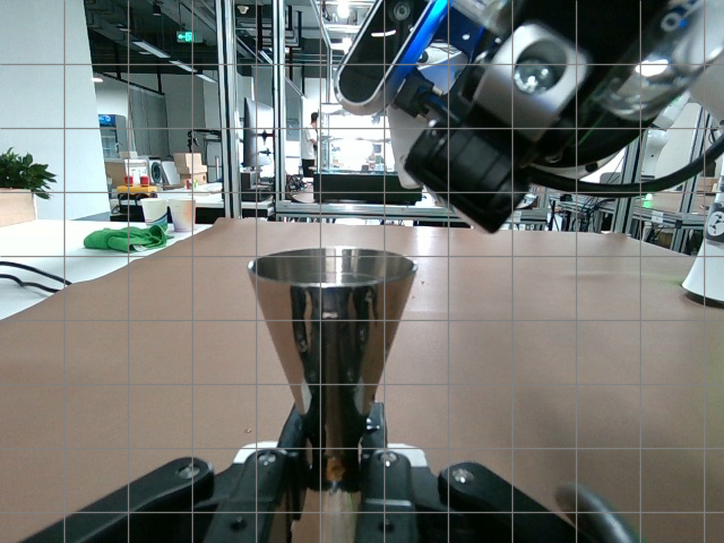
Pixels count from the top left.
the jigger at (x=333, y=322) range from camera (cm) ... 10
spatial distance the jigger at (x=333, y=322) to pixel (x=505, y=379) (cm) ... 36
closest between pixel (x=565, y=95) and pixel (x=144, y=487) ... pixel (x=144, y=487)
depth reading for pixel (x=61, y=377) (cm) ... 39
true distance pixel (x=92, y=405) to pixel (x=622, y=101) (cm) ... 41
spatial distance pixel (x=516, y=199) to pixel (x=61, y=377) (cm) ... 42
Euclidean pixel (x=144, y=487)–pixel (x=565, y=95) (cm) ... 18
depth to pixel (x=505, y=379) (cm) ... 42
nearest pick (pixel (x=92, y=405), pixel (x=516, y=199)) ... pixel (x=516, y=199)
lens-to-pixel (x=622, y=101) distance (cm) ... 17
